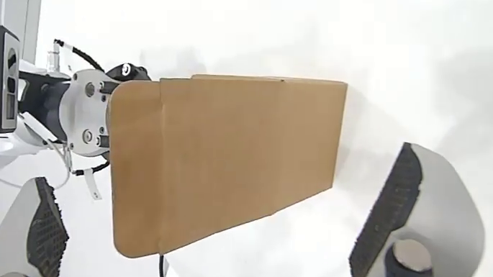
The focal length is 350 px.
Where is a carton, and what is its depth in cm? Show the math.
Pixel: (226, 158)
Edge pixels: (225, 76), (234, 227)
Size in the image = sqrt((234 - 225)**2 + (227 - 76)**2) = 151 px
True size ~ 8.1 cm
Distance = focal length * true size / size in the image = 350 * 8.1 / 151 = 18.8 cm
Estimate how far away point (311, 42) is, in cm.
26.4
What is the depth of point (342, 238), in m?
0.267
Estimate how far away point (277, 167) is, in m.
0.210
